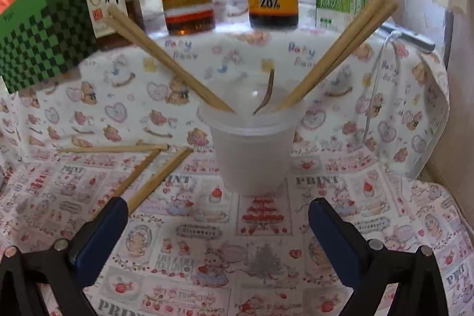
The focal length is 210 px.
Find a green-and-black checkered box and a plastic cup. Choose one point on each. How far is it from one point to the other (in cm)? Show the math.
Green-and-black checkered box: pixel (54, 42), depth ≈ 18.1 cm
Plastic cup: pixel (251, 146), depth ≈ 16.8 cm
Offset in the image plane ≈ 25.3 cm
Depth offset = 18.1 - 16.8 = 1.3 cm
Total distance = sqrt(offset in the image plane^2 + depth offset^2) = sqrt(25.3^2 + 1.3^2) = 25.3 cm
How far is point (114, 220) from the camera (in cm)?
8.7
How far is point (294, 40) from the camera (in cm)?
19.8
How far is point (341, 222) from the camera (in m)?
0.08
